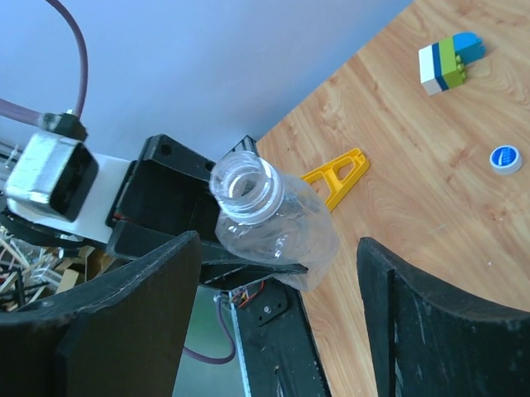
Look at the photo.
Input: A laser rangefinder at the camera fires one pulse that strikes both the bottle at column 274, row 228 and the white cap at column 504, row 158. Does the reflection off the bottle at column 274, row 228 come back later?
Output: No
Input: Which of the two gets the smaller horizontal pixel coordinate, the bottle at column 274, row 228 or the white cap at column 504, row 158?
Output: The bottle
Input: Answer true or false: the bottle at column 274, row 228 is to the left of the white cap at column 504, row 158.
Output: True
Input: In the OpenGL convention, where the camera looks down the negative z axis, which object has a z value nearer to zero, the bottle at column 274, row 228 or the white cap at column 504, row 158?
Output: The bottle
